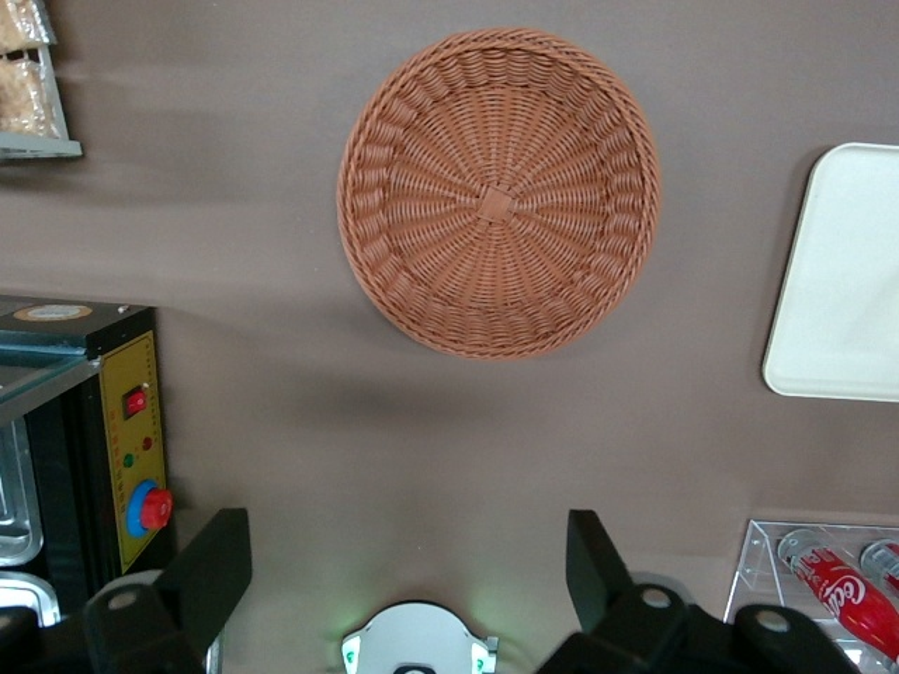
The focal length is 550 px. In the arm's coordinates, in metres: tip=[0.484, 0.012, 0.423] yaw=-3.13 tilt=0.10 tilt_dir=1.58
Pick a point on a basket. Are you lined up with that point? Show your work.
Basket: at (497, 190)
Where the gripper would land: (438, 290)
Gap right in the image ~ 0.060 m
Gap up in the image ~ 0.099 m
Image right, in the arm's axes = (cos(yaw), sin(yaw)) = (cos(-3.13), sin(-3.13)) = (-1.000, -0.012)
Image up, in the arm's axes = (-sin(yaw), cos(yaw)) = (0.012, -1.000)
Move = gap right * image right + gap up * image up = 0.060 * (-1.000, -0.012) + 0.099 * (0.012, -1.000) = (-0.059, -0.100) m
New position = tip + move = (0.484, 0.012) + (-0.059, -0.100) = (0.425, -0.088) m
Distance to move = sqrt((-0.059)**2 + (-0.100)**2) = 0.116 m
Lined up (within 0.02 m)? 0.116 >= 0.02, so no
